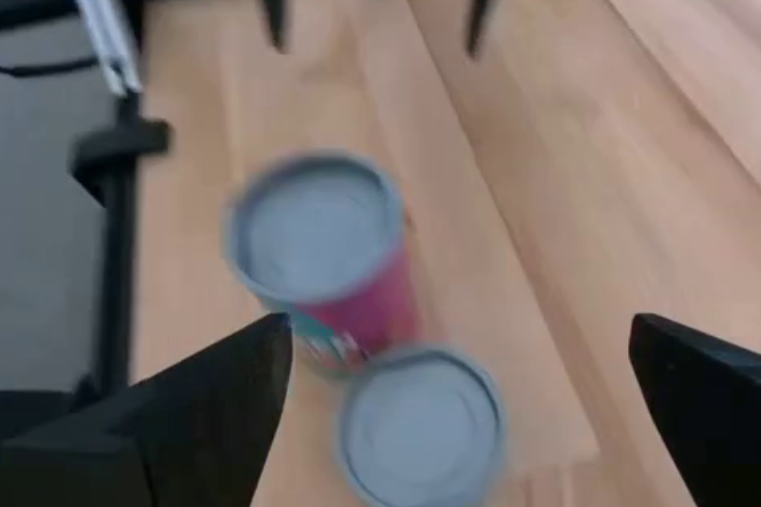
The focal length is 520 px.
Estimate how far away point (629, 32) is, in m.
0.35
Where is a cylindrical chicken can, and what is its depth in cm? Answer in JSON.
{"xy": [315, 245], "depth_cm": 18.0}
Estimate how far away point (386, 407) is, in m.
0.20
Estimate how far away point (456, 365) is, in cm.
20.1
